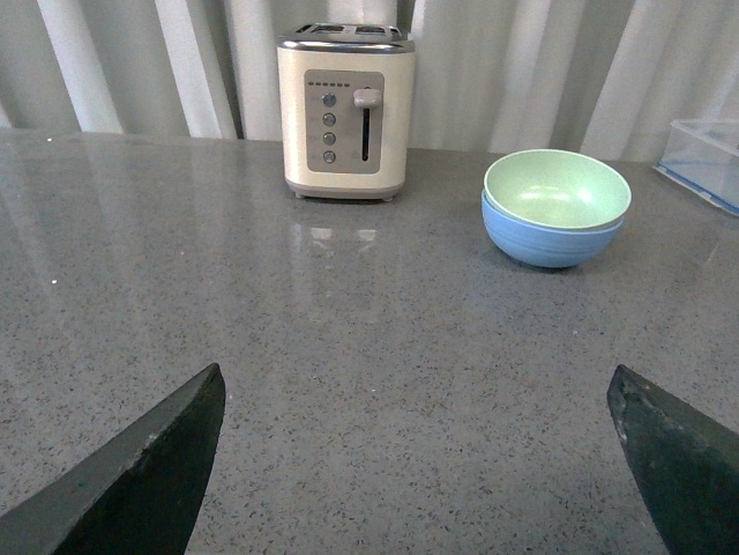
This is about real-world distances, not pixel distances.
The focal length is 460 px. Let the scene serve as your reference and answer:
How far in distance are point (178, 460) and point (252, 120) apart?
2.553 ft

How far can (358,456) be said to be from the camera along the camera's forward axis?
265mm

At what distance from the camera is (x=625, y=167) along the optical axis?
0.745 m

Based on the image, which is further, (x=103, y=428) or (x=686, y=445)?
(x=103, y=428)

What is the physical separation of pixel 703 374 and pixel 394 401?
233 mm

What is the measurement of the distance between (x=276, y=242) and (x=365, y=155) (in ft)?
0.472

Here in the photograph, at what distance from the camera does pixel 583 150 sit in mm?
775

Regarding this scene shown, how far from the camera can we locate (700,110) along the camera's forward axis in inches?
28.74

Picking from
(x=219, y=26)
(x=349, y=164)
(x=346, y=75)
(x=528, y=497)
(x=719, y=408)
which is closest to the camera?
(x=528, y=497)

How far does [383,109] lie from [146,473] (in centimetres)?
47.8

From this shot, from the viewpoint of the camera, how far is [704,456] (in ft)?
0.246

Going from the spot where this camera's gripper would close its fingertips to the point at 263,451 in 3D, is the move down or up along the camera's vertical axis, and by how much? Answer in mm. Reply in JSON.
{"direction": "down", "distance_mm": 75}

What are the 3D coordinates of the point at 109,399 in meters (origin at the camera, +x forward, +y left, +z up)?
(0.293, 0.167, -0.074)

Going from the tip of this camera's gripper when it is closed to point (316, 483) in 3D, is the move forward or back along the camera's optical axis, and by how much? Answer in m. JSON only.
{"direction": "forward", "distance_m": 0.147}

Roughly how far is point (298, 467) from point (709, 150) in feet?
2.294

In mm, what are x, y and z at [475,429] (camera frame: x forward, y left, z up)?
(284, -65, -90)

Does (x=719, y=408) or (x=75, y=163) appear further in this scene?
(x=75, y=163)

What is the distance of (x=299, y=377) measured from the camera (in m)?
0.317

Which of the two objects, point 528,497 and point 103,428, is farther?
point 103,428

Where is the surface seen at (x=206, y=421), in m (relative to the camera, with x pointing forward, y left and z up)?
(0.089, 0.032, -0.027)

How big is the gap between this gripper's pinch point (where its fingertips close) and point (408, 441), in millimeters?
189

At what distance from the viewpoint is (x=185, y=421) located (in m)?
0.080

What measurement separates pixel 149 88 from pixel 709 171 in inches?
34.42

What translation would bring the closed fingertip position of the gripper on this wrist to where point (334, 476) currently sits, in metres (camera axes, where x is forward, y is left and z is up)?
(0.151, 0.028, -0.085)

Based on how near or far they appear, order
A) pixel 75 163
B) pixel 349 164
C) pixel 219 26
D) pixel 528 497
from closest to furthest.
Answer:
pixel 528 497, pixel 349 164, pixel 75 163, pixel 219 26

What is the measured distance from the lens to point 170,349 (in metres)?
0.335

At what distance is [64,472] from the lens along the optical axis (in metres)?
0.249
